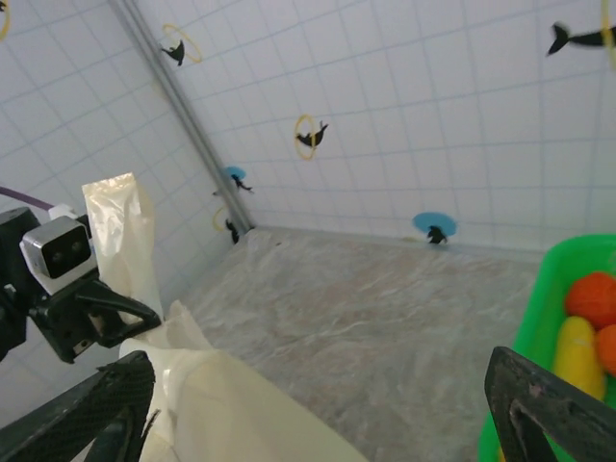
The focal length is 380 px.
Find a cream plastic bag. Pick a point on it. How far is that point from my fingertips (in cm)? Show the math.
Where the fingertips would meet: pixel (319, 369), depth ≈ 9.5 cm
Cream plastic bag: pixel (120, 209), depth ≈ 29.6 cm
Forward = object depth − fingertip depth = 29.6 − 9.5 = 20.1 cm
Right of the fingertips ≈ -15.3 cm
Down from the fingertips ≈ -5.2 cm
Distance = √(forward² + right² + down²) = √(20.1² + (-15.3)² + (-5.2)²) = 25.8 cm
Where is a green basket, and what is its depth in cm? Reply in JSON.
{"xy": [576, 257], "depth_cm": 48.9}
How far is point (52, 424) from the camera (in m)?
0.061
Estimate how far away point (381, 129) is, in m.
0.677
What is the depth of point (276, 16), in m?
0.650
